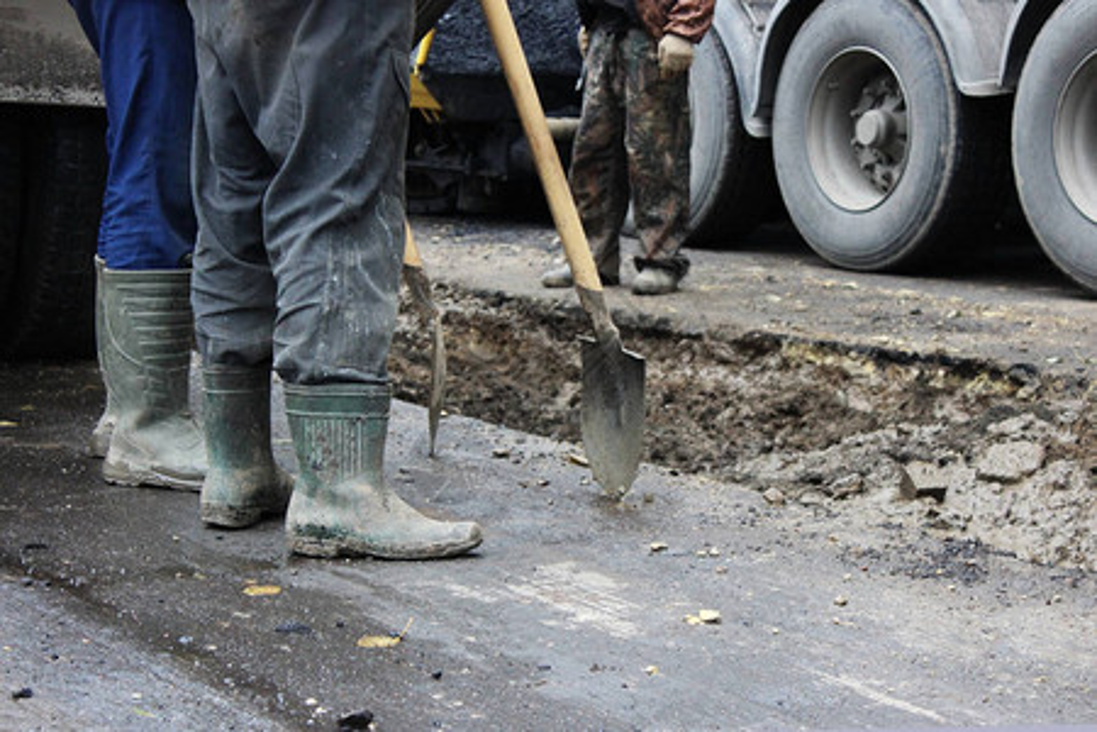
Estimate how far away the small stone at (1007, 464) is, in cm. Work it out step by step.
Edges: (977, 461), (1044, 461)
Actual size ≈ 16.4 cm
Apparent size = 1044 - 977 = 67 px
Focal length ≈ 3260 px
Distance = focal length × actual size / apparent size = 3260 × 16.4 / 67 = 798.0 cm
